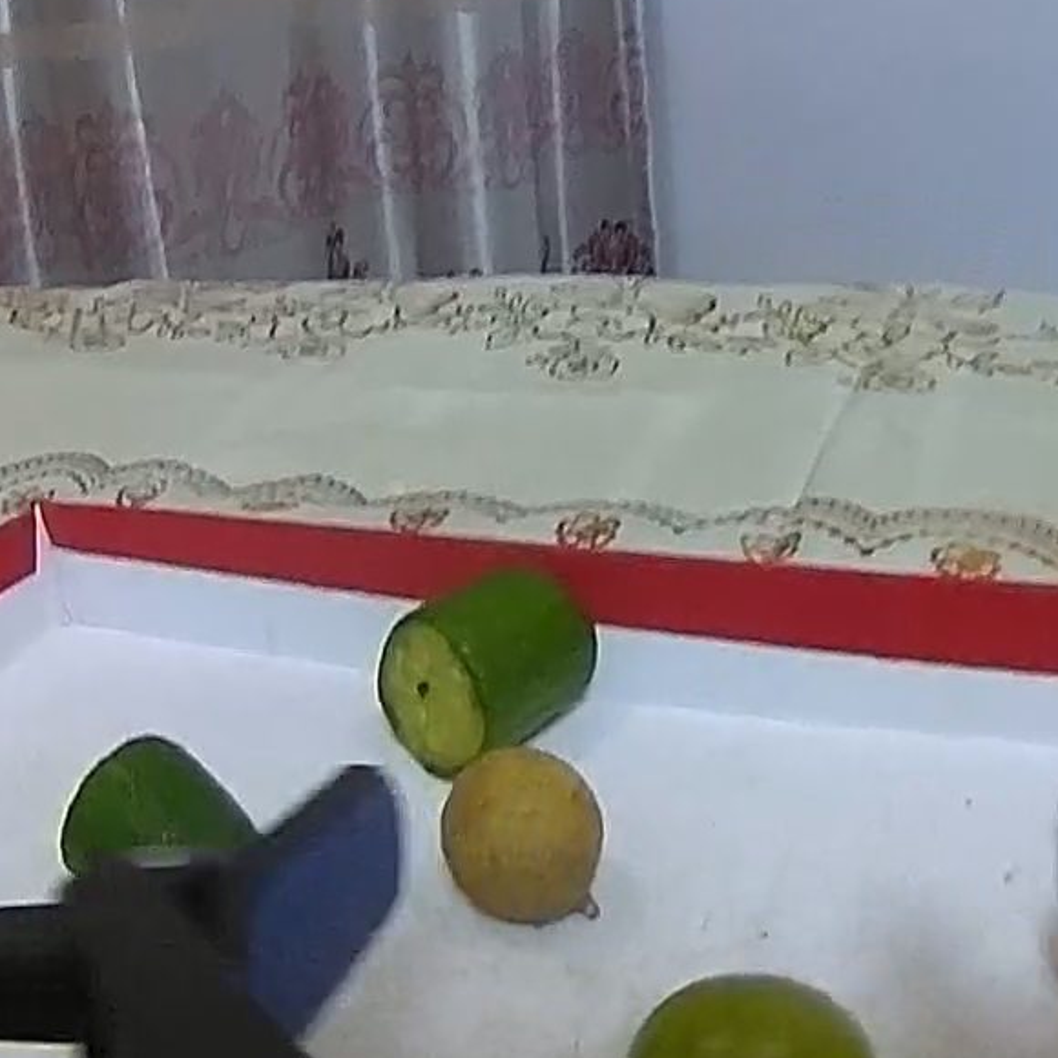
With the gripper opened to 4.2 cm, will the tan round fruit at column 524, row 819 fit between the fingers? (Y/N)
Y.

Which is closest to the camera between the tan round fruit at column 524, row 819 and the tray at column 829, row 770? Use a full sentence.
Of the two, the tan round fruit at column 524, row 819 and the tray at column 829, row 770, the one nearest the camera is the tan round fruit.

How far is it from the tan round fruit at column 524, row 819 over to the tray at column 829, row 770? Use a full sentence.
The 3D distance between the tan round fruit at column 524, row 819 and the tray at column 829, row 770 comes to 7.0 cm.

